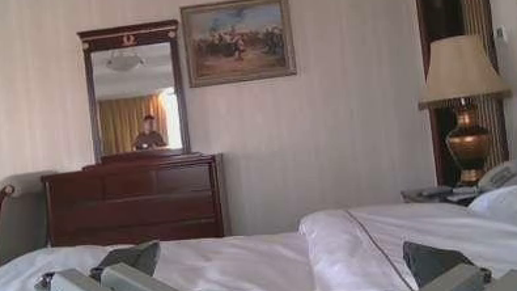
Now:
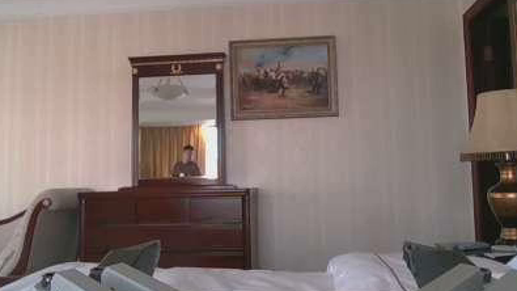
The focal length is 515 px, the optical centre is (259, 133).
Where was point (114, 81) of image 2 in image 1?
[65, 58]
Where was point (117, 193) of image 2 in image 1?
[81, 172]
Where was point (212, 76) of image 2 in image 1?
[166, 44]
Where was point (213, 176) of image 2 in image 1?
[178, 145]
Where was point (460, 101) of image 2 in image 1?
[414, 51]
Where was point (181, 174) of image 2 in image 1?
[144, 146]
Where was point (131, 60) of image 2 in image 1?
[80, 35]
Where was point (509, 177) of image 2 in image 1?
[466, 121]
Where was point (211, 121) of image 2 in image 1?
[169, 89]
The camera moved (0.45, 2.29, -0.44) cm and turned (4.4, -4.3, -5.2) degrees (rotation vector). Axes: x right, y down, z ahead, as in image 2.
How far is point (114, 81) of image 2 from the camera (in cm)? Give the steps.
Same point in image 1: (65, 58)
Lens distortion: small
Without the rotation = (65, 58) rotated by (-4.4, 4.3, 5.2) degrees = (115, 84)
Shift in y = 84 - 81 = 3 px, too small to triangulate
Depth ≈ 388.8 cm
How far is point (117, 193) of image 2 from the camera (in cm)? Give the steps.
Same point in image 1: (81, 172)
Lens distortion: small
Without the rotation = (81, 172) rotated by (-4.4, 4.3, 5.2) degrees = (118, 196)
Shift in y = 196 - 193 = 3 px, too small to triangulate
Depth ≈ 335.6 cm
